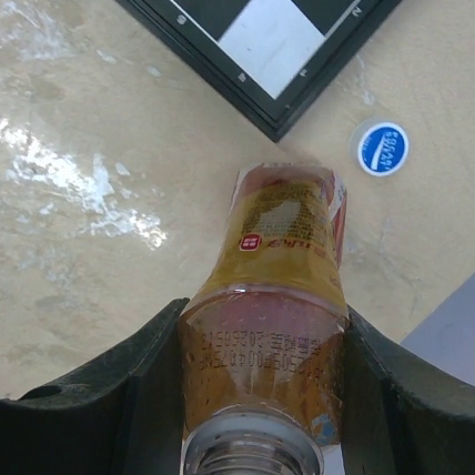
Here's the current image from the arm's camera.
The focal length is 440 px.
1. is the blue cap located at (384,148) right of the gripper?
Yes
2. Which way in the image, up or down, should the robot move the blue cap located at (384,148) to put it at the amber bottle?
down
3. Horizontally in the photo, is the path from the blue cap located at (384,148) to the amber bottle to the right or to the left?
left
